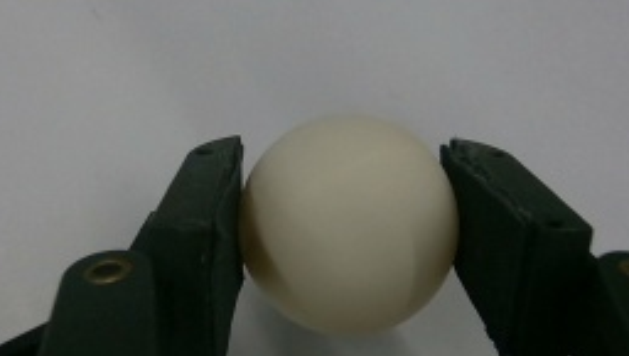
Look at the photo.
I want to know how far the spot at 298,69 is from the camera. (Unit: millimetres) ~153 millimetres.
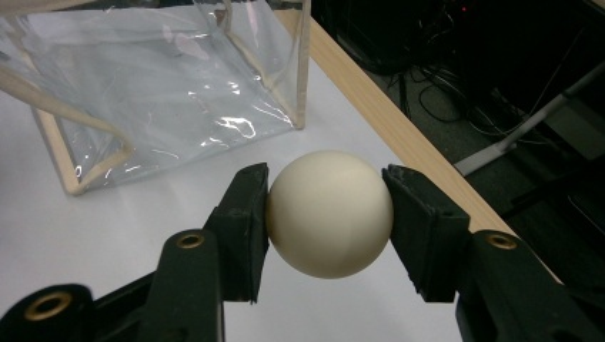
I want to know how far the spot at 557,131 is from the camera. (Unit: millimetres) ~1239 millimetres.
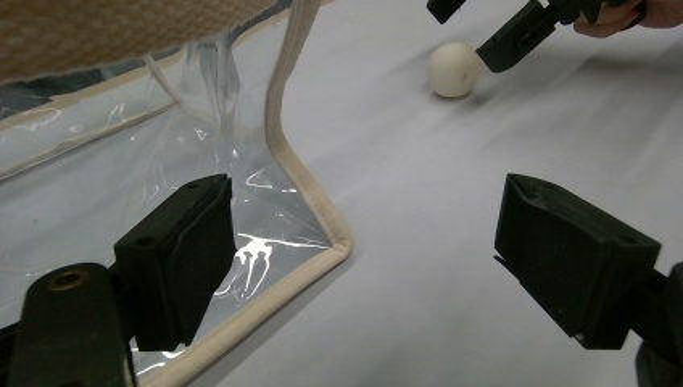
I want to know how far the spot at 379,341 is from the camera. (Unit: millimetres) ~146 millimetres.
